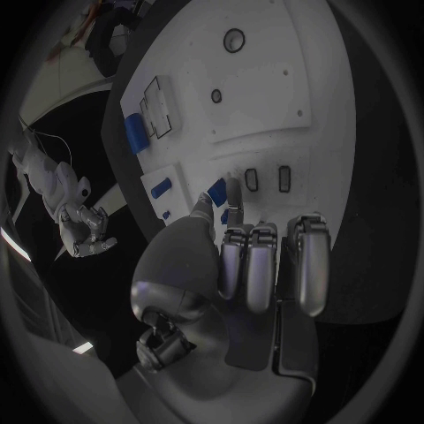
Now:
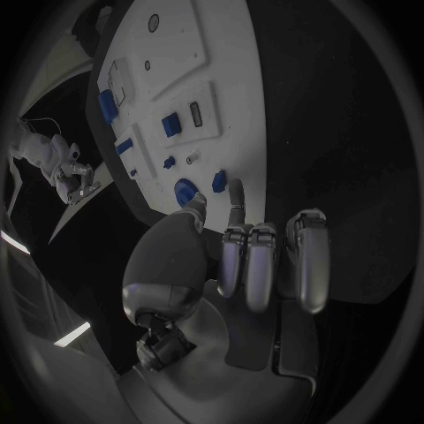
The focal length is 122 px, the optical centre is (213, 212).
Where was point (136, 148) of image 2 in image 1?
[176, 192]
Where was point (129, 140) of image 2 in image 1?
[167, 180]
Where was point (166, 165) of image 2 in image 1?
[224, 221]
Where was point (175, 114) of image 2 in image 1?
[253, 170]
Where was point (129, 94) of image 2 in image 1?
[176, 127]
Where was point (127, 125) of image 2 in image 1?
[165, 163]
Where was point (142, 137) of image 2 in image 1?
[186, 180]
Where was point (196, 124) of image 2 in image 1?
[281, 190]
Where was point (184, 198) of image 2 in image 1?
hidden
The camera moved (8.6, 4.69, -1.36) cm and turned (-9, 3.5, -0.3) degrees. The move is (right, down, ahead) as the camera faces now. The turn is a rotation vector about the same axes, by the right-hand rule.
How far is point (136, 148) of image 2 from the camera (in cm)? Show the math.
Match in image 1: (176, 192)
Lens distortion: too large to triangulate
Depth ≈ 21.5 cm
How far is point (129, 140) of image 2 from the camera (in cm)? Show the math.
Match in image 1: (167, 180)
Lens distortion: too large to triangulate
Depth ≈ 20.4 cm
